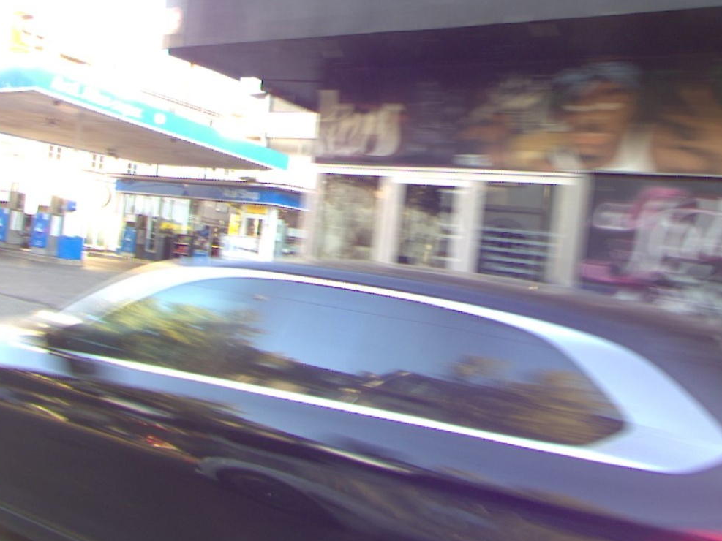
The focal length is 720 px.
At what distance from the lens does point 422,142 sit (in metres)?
7.97

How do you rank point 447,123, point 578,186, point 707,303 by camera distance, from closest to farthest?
point 707,303
point 578,186
point 447,123

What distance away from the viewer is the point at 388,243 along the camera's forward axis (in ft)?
26.7

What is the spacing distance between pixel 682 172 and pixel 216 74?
19.7 feet

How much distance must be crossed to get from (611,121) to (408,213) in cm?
521

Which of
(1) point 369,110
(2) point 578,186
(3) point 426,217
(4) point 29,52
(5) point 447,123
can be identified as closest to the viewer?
(2) point 578,186

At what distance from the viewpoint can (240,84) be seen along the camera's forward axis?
9.96 m

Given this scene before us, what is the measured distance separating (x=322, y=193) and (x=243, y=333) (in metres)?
6.15

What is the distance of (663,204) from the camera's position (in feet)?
20.7

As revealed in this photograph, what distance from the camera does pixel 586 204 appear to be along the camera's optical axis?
6.64 m

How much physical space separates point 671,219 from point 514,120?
194cm

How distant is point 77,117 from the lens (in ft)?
67.5

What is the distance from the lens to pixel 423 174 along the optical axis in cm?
790

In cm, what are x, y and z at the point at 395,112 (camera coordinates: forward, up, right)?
(814, 171, 40)

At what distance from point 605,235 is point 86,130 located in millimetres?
20102

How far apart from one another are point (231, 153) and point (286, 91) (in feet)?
46.0

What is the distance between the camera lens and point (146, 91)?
49514 millimetres

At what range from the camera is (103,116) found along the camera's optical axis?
19907mm

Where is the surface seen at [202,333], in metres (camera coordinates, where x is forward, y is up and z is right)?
(2.91, -0.24, -0.62)

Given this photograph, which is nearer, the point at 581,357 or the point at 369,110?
the point at 581,357

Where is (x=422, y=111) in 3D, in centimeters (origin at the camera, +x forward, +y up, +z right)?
(798, 169, 69)

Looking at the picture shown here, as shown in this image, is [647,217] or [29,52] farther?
[29,52]

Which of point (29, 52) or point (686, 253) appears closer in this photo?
point (686, 253)
